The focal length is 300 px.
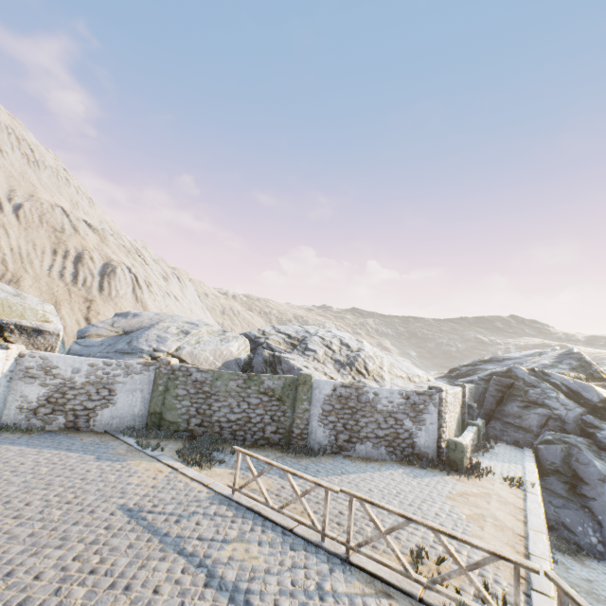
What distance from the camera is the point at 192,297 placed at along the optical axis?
79.2m

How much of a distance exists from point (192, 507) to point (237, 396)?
5785 mm

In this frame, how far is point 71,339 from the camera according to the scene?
2831cm

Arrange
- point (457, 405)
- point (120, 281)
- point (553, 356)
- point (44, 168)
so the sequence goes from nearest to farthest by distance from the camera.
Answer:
1. point (457, 405)
2. point (553, 356)
3. point (120, 281)
4. point (44, 168)

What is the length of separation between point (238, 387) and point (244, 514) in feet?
20.2

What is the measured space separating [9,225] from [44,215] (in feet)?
22.0

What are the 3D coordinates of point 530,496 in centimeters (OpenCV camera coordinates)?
(763, 649, 1015)

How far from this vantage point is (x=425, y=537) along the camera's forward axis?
7.34 meters

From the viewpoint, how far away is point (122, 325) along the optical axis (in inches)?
740

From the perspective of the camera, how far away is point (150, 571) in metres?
5.40

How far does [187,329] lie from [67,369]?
6.29 metres

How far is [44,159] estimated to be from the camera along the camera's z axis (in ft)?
198

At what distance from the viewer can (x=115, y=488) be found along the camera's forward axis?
26.9 feet

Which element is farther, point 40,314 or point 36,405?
point 40,314

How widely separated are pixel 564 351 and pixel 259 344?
24431 millimetres

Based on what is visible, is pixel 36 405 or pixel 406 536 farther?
pixel 36 405

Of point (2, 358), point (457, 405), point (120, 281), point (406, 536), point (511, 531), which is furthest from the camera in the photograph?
point (120, 281)

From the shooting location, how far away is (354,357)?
21.6 meters

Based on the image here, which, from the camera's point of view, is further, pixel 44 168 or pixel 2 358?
pixel 44 168

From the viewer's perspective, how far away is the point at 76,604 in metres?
4.60

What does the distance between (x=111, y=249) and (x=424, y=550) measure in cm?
5429

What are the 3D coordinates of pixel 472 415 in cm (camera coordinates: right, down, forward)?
(1088, 718, 1939)

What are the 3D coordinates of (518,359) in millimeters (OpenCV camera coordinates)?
(18973, 4962, 26688)
